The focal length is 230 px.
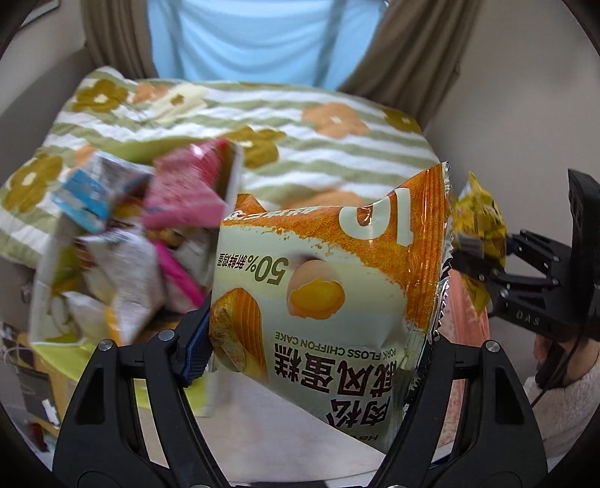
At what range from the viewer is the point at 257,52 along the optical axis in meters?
1.03

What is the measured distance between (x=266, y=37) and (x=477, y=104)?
1.16m

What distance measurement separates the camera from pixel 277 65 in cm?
110.3

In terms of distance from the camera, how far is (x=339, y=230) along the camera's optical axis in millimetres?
72

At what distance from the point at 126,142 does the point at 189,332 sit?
94.2 cm

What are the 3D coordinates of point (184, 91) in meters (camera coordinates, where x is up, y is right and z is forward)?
(0.627, -0.517, 0.799)

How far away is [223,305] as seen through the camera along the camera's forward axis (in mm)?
84

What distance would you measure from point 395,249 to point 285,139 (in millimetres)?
783

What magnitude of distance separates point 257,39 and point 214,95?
0.51 metres

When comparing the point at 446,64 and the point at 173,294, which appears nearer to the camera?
the point at 173,294

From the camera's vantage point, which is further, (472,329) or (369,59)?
(369,59)

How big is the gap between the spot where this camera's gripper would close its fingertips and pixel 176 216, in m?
0.18

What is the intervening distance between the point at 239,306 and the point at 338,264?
0.131 feet

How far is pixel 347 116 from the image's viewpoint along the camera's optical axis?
914 mm

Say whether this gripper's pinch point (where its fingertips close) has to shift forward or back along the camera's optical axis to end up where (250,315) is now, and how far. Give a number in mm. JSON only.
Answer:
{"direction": "back", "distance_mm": 53}

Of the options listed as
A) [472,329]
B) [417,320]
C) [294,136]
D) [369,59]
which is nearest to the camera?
[417,320]

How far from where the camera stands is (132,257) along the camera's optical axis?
7.02 inches

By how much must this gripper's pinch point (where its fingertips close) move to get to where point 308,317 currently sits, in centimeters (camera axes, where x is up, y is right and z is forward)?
(0.9, 0.3, -6.3)

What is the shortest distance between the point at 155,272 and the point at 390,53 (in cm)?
130.2

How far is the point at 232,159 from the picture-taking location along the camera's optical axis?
10.47 inches

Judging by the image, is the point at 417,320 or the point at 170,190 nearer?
the point at 417,320

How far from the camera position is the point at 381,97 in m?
1.12

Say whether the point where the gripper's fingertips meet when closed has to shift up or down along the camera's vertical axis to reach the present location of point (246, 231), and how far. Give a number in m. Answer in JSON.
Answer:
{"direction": "up", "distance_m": 0.035}

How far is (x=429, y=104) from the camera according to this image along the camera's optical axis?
1.03m

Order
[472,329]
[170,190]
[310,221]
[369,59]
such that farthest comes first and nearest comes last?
[369,59]
[472,329]
[170,190]
[310,221]

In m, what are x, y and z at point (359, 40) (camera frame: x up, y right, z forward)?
(1.098, 0.338, 0.956)

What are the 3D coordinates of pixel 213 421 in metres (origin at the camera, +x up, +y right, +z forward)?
(-0.241, -0.111, 0.204)
